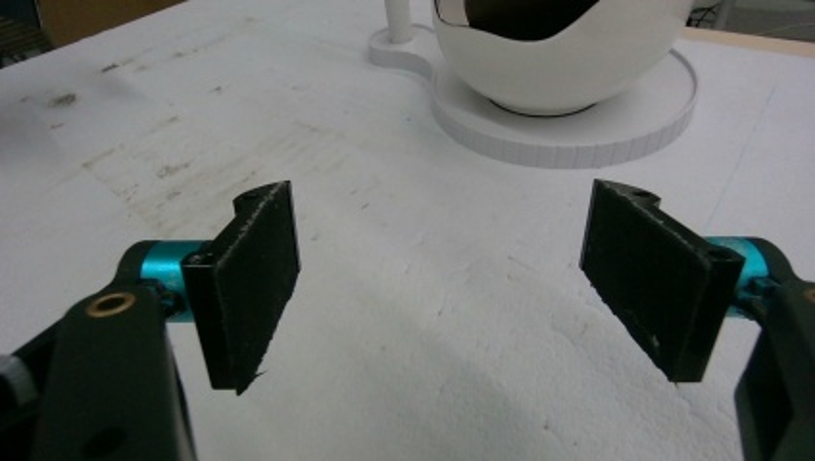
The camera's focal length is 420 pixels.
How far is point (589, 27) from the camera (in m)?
0.182
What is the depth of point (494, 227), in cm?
20.6
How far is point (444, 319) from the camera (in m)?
0.174
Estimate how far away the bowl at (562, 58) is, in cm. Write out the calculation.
Physical size ≈ 10.9 cm
Edge pixels: (446, 57), (662, 57)
Size in pixels = 662 - 446 = 216 px
Distance from the camera = focal length · physical size / size in pixels = 420 · 10.9 / 216 = 21.2 cm
